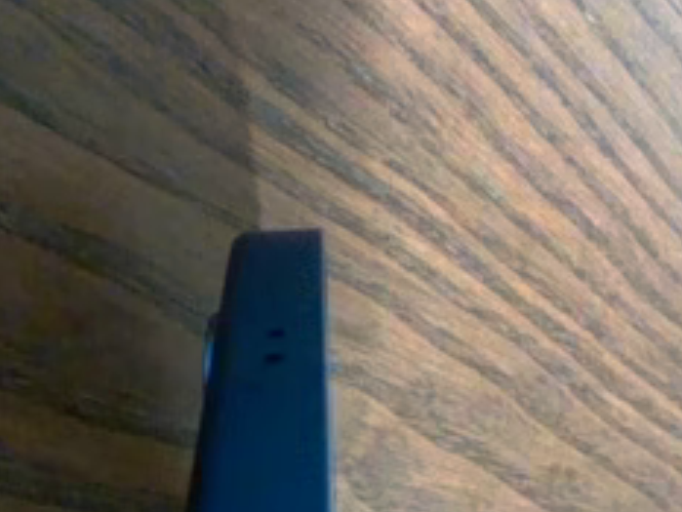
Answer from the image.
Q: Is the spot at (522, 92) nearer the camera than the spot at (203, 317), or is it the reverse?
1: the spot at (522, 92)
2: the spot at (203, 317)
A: 2
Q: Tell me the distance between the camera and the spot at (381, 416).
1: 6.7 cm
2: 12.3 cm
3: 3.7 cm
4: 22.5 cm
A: 2
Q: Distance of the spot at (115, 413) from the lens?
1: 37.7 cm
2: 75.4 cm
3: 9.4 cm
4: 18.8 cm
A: 3
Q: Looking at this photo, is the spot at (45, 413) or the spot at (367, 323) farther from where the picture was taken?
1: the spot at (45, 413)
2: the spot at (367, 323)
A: 2
